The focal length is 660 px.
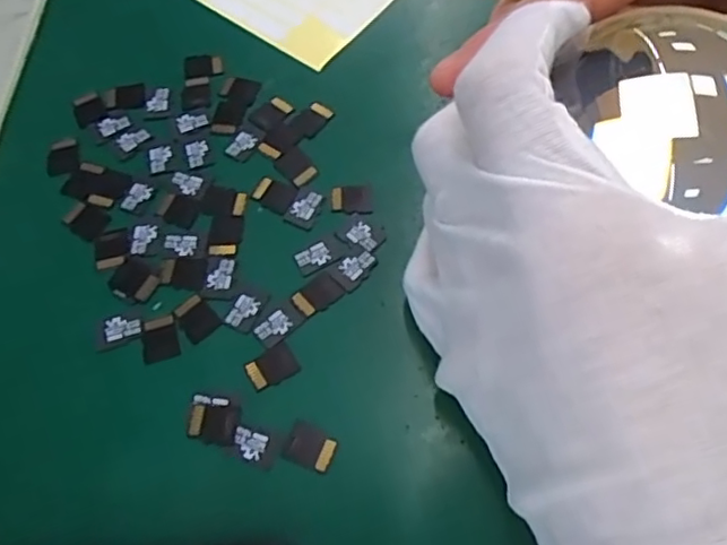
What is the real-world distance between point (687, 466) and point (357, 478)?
94 millimetres

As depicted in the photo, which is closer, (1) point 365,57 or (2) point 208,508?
(2) point 208,508

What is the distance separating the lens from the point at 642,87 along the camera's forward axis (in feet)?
0.404

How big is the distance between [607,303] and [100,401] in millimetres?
151

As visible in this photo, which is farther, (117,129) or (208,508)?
(117,129)

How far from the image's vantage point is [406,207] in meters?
0.225

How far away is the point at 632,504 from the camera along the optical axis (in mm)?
126

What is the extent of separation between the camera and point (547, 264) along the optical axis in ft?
0.435

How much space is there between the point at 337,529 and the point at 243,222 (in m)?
0.105

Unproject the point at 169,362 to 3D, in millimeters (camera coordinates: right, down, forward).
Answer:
(-60, 28, 207)

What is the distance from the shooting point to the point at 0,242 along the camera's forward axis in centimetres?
23.1

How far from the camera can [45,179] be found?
0.244 m

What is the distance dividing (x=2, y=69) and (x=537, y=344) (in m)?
0.243

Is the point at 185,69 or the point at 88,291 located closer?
the point at 88,291

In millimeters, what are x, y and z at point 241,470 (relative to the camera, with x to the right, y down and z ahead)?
(-35, 57, 190)

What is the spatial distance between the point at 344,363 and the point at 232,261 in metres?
0.052

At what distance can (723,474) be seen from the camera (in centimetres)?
12.1

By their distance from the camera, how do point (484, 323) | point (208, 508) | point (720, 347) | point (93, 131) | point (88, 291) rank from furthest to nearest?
point (93, 131)
point (88, 291)
point (208, 508)
point (484, 323)
point (720, 347)

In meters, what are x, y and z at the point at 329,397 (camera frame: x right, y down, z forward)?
(-0.010, 0.038, 0.199)

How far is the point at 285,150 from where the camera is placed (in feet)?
0.787

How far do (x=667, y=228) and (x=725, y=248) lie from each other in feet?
0.041

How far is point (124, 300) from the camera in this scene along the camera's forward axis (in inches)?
8.56

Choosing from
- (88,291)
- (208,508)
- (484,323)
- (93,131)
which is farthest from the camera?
(93,131)
